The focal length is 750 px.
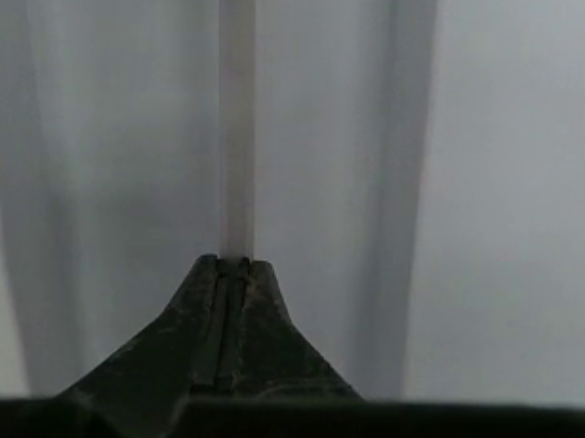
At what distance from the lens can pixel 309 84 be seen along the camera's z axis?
0.163 meters

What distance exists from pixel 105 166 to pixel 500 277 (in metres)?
0.101

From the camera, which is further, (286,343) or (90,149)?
(90,149)

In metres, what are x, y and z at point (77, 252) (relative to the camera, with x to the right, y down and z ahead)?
(-0.052, 0.008, 0.178)

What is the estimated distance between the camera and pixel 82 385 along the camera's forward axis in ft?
0.277

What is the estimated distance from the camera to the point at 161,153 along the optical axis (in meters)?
0.168

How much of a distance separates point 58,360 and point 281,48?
0.099 metres

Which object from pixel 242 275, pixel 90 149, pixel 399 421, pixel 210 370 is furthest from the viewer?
pixel 90 149

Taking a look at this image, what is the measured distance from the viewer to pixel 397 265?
18.7 centimetres

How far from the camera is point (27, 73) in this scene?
0.516 ft

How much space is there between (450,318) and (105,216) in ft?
0.299

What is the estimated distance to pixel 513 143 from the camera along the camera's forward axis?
175 millimetres

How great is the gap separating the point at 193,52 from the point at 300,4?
0.98 inches

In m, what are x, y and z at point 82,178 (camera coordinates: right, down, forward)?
(-0.048, -0.009, 0.169)

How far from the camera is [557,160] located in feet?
0.583

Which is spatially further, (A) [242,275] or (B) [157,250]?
(B) [157,250]

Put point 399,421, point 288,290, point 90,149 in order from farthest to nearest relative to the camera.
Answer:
point 288,290, point 90,149, point 399,421

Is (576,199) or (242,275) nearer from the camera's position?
(242,275)

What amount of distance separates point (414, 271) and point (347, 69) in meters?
0.055

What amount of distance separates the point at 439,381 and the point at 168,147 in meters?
0.098

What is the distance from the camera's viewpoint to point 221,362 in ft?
0.302

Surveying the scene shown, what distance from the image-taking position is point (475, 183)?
0.586 ft

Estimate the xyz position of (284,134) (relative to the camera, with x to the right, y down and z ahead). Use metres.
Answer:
(-0.002, -0.019, 0.168)
